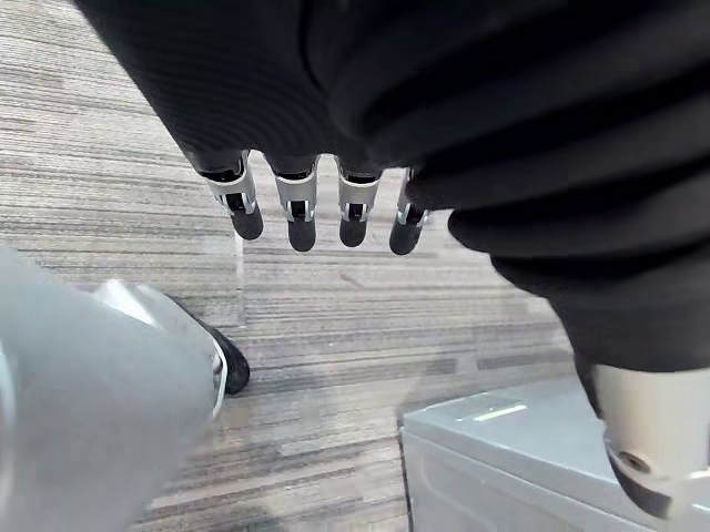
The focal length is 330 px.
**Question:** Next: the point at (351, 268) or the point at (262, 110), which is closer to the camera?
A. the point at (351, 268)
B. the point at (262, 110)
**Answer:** B.

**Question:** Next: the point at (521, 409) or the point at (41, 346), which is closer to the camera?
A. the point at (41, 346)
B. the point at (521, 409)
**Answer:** A.

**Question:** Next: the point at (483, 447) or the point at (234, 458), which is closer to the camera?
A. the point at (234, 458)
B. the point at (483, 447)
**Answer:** B.

